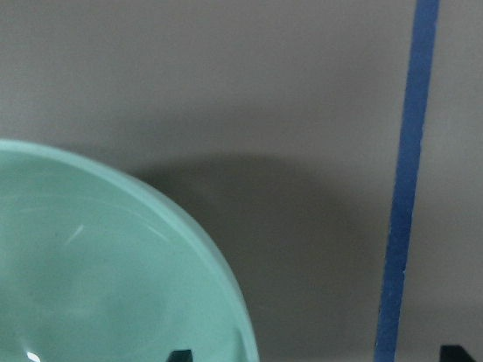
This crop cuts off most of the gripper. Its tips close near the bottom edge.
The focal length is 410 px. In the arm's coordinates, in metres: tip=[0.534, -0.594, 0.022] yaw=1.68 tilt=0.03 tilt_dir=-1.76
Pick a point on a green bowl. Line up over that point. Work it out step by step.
Green bowl: at (115, 281)
Going straight down, the gripper lands at: (310, 327)
Offset right in the image ≈ -0.087 m
Offset up in the image ≈ 0.026 m
Image right, in the arm's axes = (cos(yaw), sin(yaw)) = (cos(1.68), sin(1.68)) = (-0.109, 0.994)
Image up, in the arm's axes = (-sin(yaw), cos(yaw)) = (-0.994, -0.109)
Move = offset right × image right + offset up × image up = -0.087 × (-0.109, 0.994) + 0.026 × (-0.994, -0.109) = (-0.016, -0.089) m
Goal = tip + move = (0.534, -0.594) + (-0.016, -0.089) = (0.518, -0.683) m
Length of the move = √((-0.016)² + (-0.089)²) = 0.090 m
Lined up before moving (within 0.02 m)? 0.090 ≥ 0.02, so no
